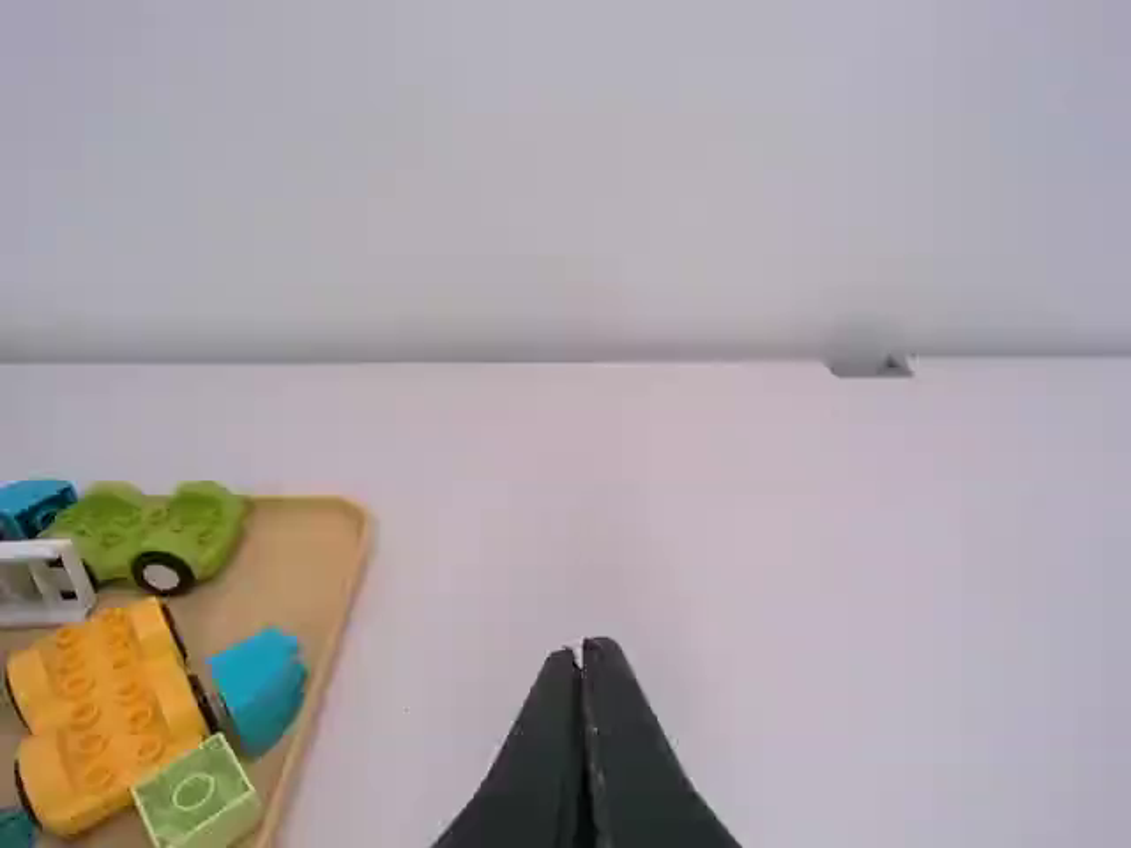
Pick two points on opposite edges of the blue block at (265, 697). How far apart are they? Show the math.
Real size ~ 4.1 cm
Endpoints: (238, 643), (283, 733)
Apparent size = sqrt((283 - 238)**2 + (733 - 643)**2) = 101 px
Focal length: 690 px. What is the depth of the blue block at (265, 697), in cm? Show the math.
Depth = focal length * real size / apparent size = 690 * 4.1 / 101 = 28.0 cm
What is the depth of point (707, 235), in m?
0.541
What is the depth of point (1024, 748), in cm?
28.3
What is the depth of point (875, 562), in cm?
37.3
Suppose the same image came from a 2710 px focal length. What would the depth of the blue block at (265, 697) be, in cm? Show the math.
Depth = focal length * real size / apparent size = 2710 * 4.1 / 101 = 110.0 cm
